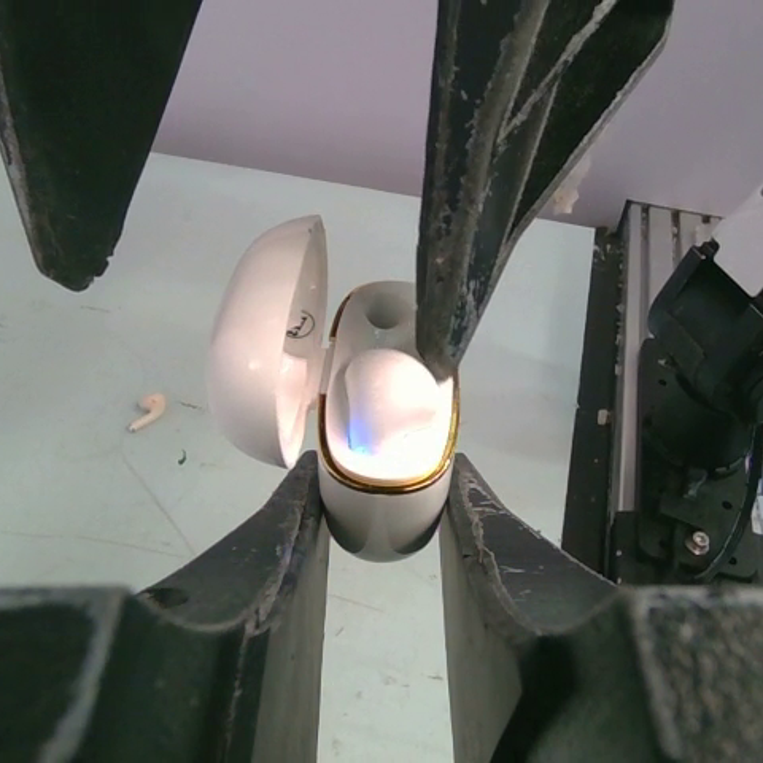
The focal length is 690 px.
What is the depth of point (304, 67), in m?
0.672
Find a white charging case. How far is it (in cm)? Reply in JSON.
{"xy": [277, 374], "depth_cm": 9.7}
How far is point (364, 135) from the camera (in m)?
0.707
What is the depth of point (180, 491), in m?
0.435
